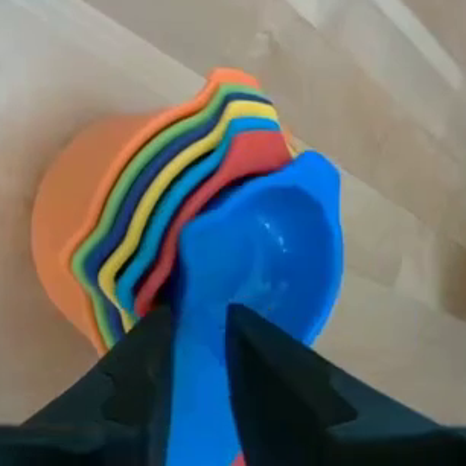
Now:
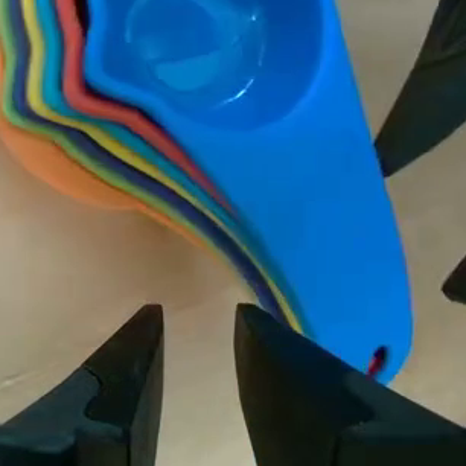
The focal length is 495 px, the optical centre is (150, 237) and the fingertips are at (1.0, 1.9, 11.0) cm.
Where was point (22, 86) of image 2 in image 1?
[101, 260]
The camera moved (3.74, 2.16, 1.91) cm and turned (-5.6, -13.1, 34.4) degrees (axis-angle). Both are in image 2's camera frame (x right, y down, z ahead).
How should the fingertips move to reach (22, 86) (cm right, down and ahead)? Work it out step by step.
Match in image 1: (101, 260)
Lens distortion: small
With the camera's turn undone = (101, 260) rotated by (5.6, 13.1, -34.4) degrees = (216, 205)
Parallax in x = 216 - 22 = 194 px
Pixels from centre = 216 - 150 = 66 px
Depth = (focal length * move right - pixels from centre * move ahead) / parallax = (495 * 3.74 - 66 * 1.91) / 194 = (1851.3 - 126.06) / 194 = 1725.24 / 194 = 8.9 cm
Right of the camera = (x - centre x) * depth / focal length = (22 - 150) * 8.9 / 495 = -2.3 cm
Down from the camera = (y - centre y) * depth / focal length = (86 - 237) * 8.9 / 495 = -2.7 cm
Offset = (right, down, depth) - fingertips = (-2.3, -2.7, 8.9) - (1.0, 1.9, 11.0) = (-3.3, -4.6, -2.1) cm
Between the fingers? no
